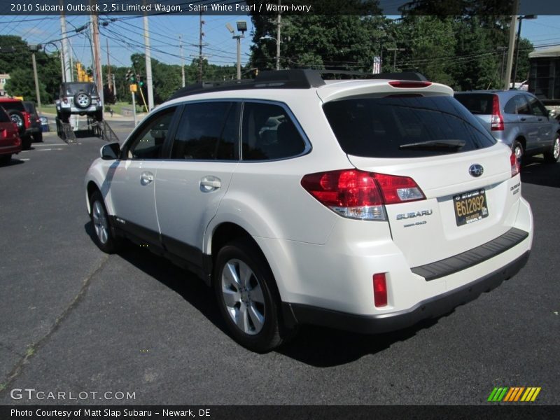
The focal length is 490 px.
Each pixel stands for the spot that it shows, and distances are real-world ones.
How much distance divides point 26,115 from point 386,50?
50680mm

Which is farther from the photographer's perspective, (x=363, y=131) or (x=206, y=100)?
(x=206, y=100)

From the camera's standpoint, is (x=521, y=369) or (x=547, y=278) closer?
(x=521, y=369)

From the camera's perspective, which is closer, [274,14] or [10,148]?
[10,148]

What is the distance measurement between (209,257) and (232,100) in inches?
47.3

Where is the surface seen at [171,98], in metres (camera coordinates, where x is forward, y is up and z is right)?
(4.62, 1.05, -1.03)

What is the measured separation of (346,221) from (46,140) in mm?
27088

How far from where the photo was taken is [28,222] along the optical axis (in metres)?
7.38

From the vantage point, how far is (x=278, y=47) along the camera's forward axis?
4019cm

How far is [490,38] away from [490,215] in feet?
263

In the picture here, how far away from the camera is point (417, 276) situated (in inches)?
109

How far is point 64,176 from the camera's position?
12.3m

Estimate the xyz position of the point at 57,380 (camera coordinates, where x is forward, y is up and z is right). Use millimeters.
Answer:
(3141, -1092, -1424)

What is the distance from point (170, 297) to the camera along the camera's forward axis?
4473mm

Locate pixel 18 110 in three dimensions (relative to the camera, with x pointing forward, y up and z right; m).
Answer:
(19.77, 3.99, -10.54)

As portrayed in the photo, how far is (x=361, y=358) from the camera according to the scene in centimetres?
334

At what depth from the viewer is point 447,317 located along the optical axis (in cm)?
387

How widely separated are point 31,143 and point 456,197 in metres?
21.6

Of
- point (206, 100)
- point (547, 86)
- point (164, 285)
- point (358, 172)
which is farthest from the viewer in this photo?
point (547, 86)

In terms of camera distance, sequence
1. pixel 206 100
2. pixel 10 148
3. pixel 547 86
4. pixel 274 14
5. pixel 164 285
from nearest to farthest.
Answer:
pixel 206 100 < pixel 164 285 < pixel 10 148 < pixel 547 86 < pixel 274 14

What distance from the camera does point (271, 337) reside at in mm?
3221

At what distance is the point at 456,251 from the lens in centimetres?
305

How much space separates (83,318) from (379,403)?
2533mm
